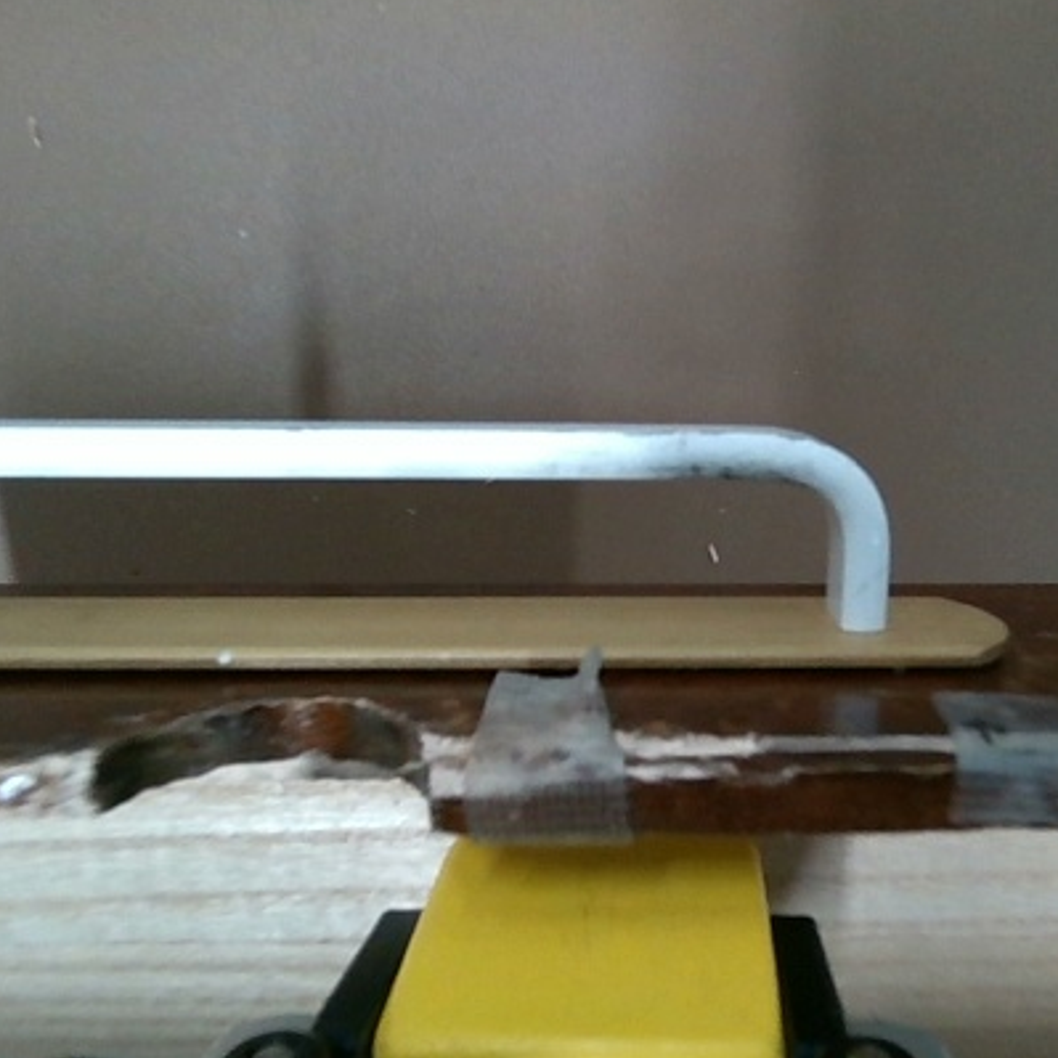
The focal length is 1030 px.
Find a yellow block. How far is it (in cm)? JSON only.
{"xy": [579, 1038], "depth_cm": 11.2}
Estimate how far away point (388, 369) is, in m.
0.29
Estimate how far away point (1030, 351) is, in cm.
29.7
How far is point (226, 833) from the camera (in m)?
0.20
